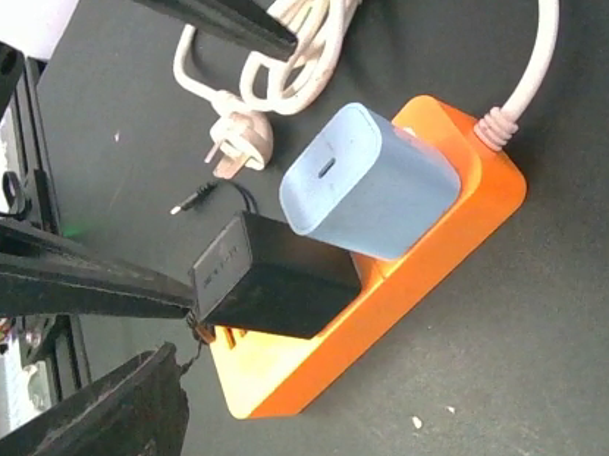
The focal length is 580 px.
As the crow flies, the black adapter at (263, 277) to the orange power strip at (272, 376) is 0.071 m.
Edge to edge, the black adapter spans 0.039 m.
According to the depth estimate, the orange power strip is 0.235 m from the camera.
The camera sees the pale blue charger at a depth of 0.168 m.
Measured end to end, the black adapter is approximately 0.060 m.
